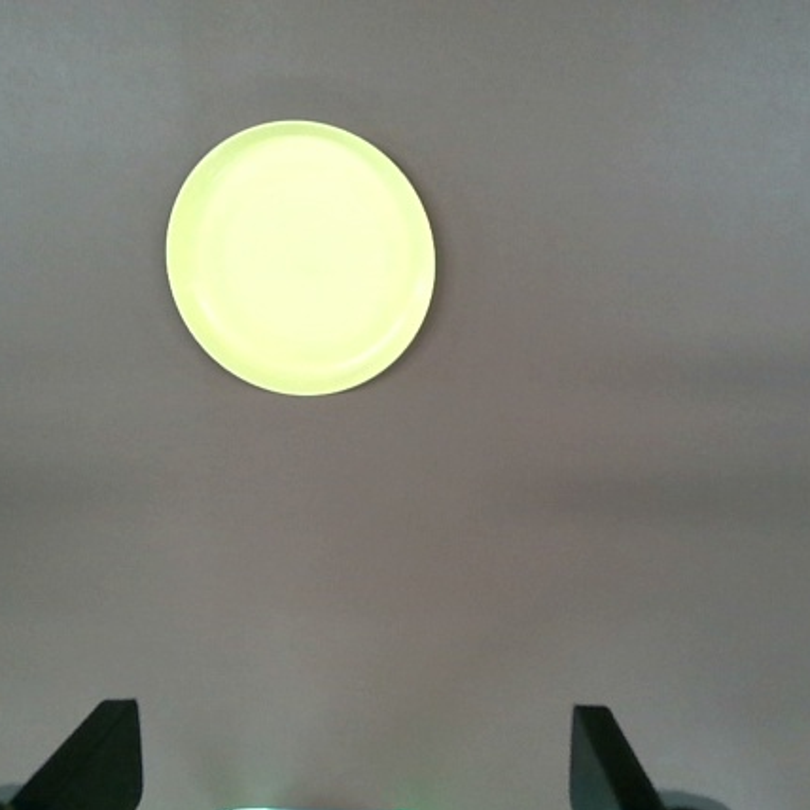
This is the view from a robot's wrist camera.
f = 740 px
* **measured depth of the yellow plate at (299,235) (inches):** 20.1
* **the yellow plate at (299,235) width, estimated (inches):** 7.3
